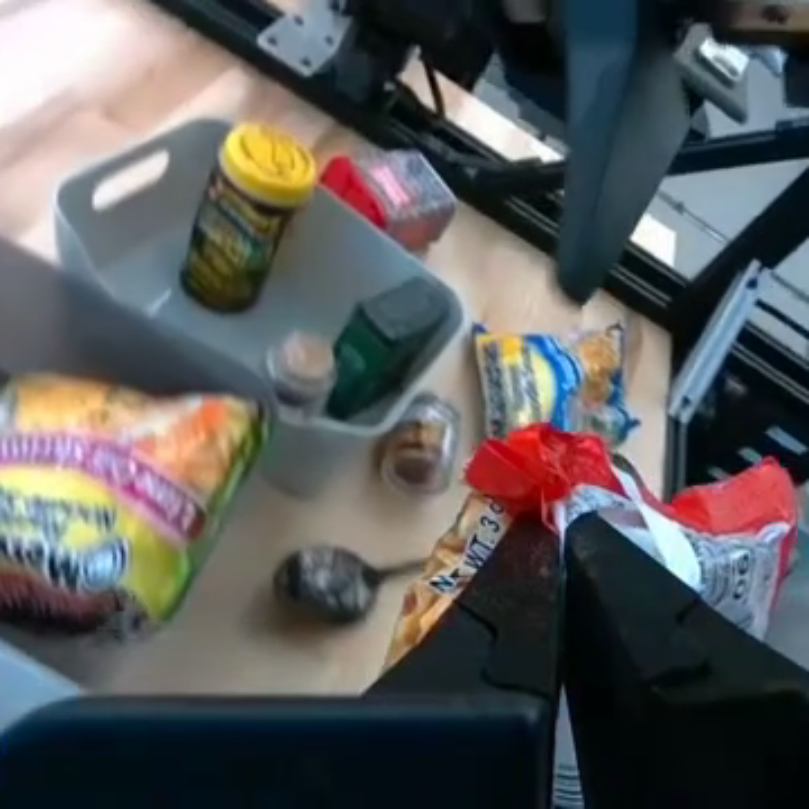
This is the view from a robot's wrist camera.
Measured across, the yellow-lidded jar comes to 1.8 inches.
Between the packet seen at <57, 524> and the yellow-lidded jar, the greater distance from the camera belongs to the yellow-lidded jar.
